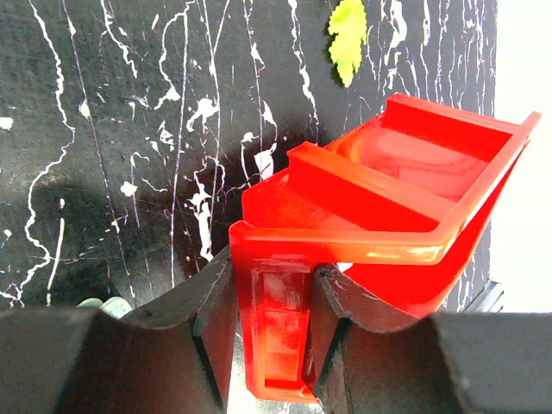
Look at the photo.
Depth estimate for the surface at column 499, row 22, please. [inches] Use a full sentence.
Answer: From the lens, the surface at column 499, row 22 is about 17.4 in away.
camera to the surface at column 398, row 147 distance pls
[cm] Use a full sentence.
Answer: In this image, the depth of the surface at column 398, row 147 is roughly 17.5 cm.
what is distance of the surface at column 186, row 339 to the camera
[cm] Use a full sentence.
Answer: The surface at column 186, row 339 lies at roughly 4.4 cm from the camera.
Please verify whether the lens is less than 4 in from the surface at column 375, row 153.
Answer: no
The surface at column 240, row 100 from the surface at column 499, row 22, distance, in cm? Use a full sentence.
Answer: The 3D distance between the surface at column 240, row 100 and the surface at column 499, row 22 comes to 45.0 cm.
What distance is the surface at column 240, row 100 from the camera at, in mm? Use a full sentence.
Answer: The surface at column 240, row 100 lies at roughly 184 mm from the camera.
